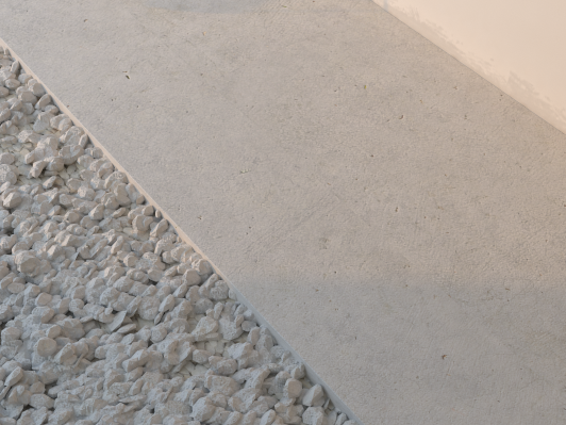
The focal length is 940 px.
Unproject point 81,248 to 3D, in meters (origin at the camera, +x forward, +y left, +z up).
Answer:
(2.40, 0.52, -0.09)

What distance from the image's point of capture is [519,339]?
218 cm

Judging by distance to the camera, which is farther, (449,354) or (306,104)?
(306,104)

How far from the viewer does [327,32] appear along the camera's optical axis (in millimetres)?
3055

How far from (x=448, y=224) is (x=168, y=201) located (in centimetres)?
74

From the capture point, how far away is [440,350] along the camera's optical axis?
216 centimetres

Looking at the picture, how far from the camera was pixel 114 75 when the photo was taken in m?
2.90

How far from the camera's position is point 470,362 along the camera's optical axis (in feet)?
6.99

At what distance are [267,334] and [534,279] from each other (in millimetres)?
675

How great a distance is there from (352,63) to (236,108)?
1.35 ft

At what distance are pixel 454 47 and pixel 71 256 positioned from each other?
1.34 m

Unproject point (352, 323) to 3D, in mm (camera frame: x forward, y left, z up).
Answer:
(2212, -165, -262)

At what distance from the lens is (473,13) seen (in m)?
2.81

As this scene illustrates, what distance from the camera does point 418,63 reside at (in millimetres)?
2940

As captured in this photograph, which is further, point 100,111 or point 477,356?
point 100,111

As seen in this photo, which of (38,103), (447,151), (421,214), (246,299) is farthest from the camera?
(38,103)

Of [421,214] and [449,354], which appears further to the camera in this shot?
[421,214]

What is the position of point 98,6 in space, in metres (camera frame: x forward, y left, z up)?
(3.16, 0.61, 0.67)

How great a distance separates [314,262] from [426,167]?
472mm

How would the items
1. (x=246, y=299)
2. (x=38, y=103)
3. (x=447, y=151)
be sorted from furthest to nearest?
(x=38, y=103)
(x=447, y=151)
(x=246, y=299)

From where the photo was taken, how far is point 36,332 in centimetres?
217

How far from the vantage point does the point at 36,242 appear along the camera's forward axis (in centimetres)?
243

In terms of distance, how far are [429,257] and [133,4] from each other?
55.8 inches
